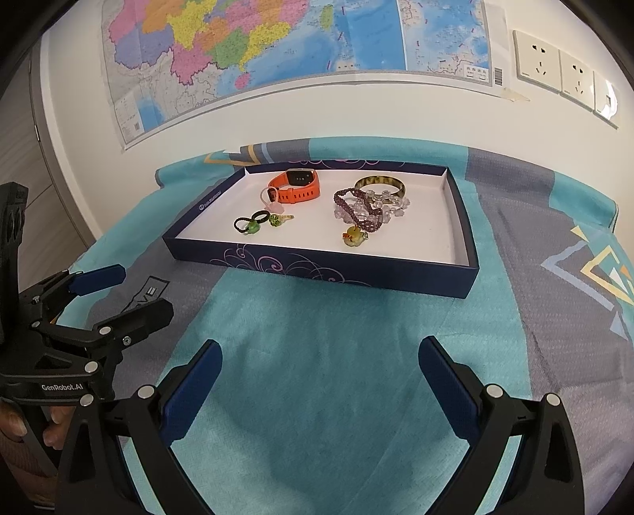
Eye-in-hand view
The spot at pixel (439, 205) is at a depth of 24.5 cm.
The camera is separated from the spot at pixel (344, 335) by 15.3 cm.
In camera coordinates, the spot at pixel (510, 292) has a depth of 15.0 cm.
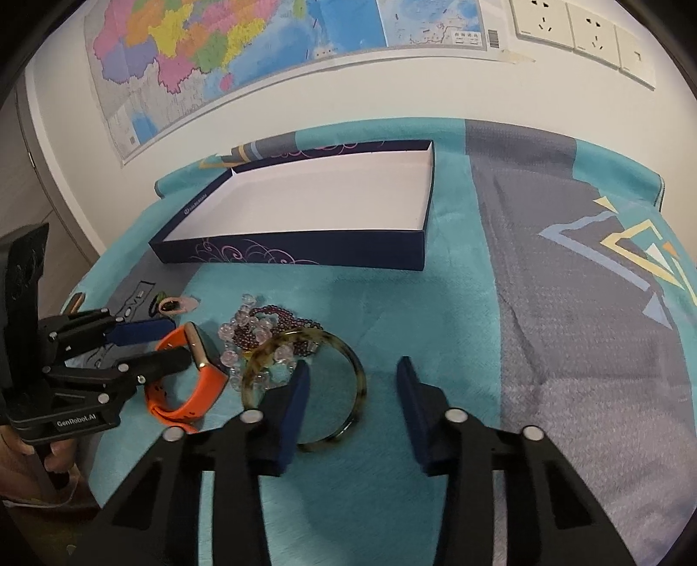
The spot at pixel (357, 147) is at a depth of 28.5 cm.
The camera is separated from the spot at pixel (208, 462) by 6.2 cm.
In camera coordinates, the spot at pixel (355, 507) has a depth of 8.8 cm.
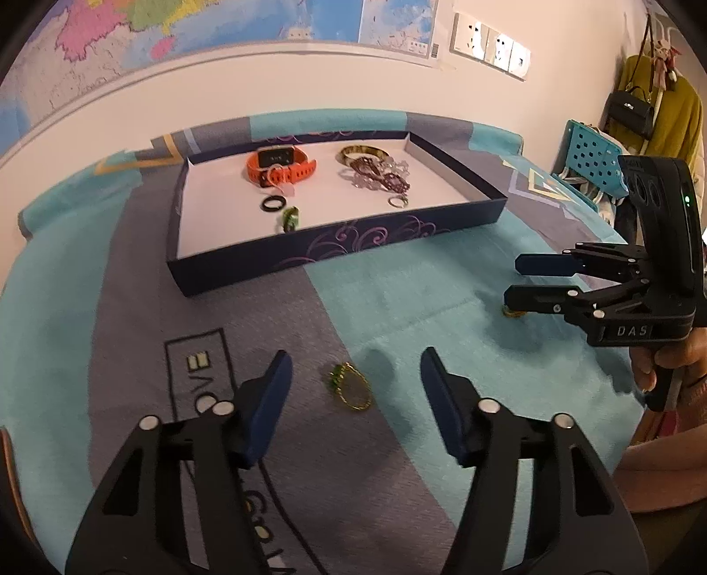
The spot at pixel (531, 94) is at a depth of 44.5 cm.
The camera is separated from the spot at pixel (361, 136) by 31.6 cm.
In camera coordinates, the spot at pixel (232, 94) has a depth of 27.4 cm.
